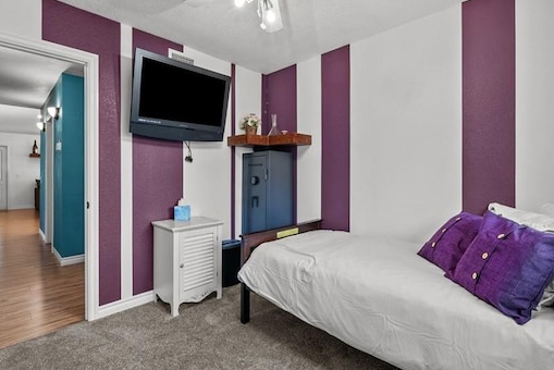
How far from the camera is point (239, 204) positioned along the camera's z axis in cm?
354

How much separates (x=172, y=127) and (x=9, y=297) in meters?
2.26

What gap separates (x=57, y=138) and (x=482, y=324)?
5.05m

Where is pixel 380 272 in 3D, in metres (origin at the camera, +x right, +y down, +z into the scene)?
(0.58, 0.49, 1.73)

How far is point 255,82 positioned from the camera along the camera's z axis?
3.62 m

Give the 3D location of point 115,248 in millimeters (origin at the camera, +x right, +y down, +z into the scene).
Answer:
(-1386, 540, 2510)

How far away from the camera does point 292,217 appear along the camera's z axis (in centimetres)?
348

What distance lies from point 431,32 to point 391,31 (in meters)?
0.34

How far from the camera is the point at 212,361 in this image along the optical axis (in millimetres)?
1885

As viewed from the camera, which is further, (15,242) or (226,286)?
(15,242)

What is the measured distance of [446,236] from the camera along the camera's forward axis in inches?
77.3

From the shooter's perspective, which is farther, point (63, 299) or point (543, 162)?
point (63, 299)

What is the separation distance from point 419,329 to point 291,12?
227cm

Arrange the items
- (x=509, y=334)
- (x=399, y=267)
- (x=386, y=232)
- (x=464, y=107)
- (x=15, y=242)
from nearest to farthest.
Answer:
(x=509, y=334), (x=399, y=267), (x=464, y=107), (x=386, y=232), (x=15, y=242)

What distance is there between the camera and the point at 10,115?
6.38m

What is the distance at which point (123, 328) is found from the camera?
2.26m

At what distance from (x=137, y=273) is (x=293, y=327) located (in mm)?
1448

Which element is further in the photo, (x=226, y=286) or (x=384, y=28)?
(x=226, y=286)

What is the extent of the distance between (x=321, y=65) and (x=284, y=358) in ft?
8.84

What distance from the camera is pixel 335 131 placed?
9.96 ft

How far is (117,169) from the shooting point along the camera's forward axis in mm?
2484

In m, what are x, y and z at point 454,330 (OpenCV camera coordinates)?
(0.77, 0.63, 1.35)

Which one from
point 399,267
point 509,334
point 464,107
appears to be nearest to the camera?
point 509,334
